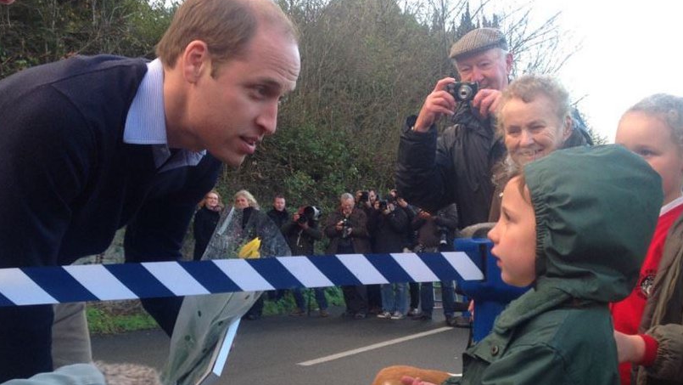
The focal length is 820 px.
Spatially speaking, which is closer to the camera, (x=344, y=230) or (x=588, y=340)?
(x=588, y=340)

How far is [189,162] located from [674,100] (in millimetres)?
1598

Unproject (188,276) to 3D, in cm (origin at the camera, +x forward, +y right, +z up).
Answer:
(258, -49, -27)

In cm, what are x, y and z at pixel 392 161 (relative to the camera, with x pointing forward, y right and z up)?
(1982, 123, 76)

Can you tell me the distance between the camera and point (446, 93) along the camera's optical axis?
3.56 m

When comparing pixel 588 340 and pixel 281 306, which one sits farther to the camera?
pixel 281 306

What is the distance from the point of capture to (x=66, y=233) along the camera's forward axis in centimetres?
245

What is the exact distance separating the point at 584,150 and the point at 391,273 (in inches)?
44.7

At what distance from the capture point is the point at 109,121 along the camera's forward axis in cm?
218

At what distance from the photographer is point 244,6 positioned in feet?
7.79

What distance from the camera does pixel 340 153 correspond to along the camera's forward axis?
744 inches

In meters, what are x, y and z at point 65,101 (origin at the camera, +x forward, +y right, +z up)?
(2.05, -0.70, 0.23)

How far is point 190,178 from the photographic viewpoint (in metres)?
2.72

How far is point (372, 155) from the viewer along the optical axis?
19606 mm

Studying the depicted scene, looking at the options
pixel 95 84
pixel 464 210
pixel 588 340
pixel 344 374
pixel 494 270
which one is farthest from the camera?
pixel 344 374

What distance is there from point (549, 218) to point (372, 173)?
58.1 feet

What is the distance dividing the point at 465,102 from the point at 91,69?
190cm

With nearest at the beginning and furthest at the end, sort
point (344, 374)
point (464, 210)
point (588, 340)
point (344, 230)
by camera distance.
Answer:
point (588, 340)
point (464, 210)
point (344, 374)
point (344, 230)

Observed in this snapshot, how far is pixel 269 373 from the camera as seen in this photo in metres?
8.00

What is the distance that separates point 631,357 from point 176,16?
5.44 feet

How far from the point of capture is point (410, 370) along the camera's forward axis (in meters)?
2.34

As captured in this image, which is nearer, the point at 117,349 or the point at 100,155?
the point at 100,155

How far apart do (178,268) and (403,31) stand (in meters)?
19.8
